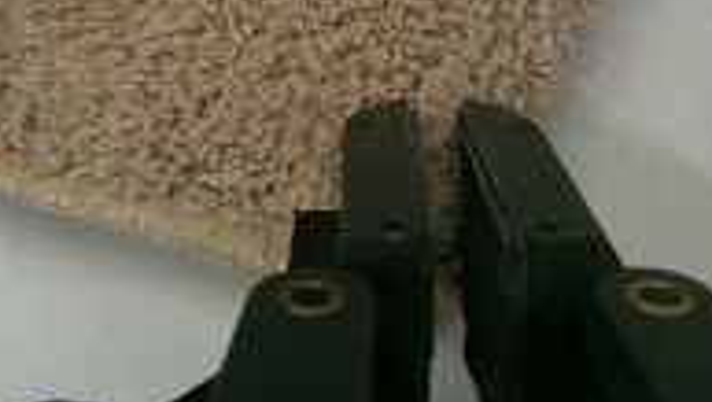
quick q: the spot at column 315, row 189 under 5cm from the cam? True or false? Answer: False
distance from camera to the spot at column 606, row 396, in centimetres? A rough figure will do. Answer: Around 7cm.
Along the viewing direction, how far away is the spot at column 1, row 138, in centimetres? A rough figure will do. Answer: Roughly 13cm from the viewpoint.
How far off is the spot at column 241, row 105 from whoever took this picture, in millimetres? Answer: The spot at column 241, row 105 sits about 120mm away.
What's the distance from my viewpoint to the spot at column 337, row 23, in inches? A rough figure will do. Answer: Maybe 5in.
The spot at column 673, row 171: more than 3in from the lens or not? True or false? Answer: True
